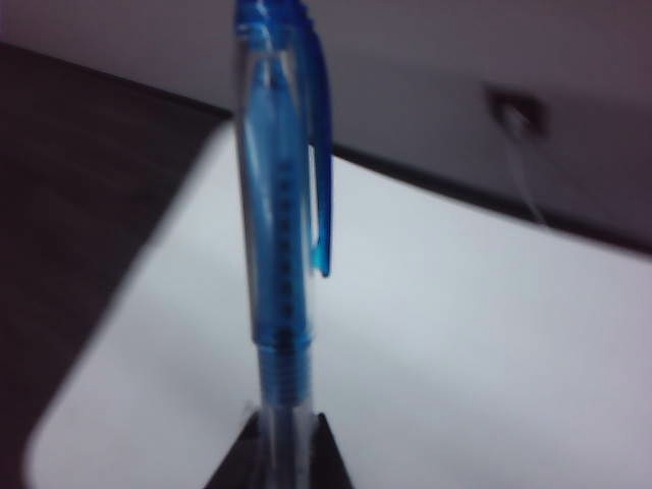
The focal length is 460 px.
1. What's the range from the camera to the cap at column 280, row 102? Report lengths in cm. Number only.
7.4
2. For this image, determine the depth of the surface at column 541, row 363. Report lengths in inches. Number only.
13.3
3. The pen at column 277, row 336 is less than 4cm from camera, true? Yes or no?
No
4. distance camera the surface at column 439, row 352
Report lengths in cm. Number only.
37.0
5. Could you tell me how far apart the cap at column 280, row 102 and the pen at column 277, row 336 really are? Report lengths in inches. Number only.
1.7
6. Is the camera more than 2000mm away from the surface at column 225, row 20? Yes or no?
No
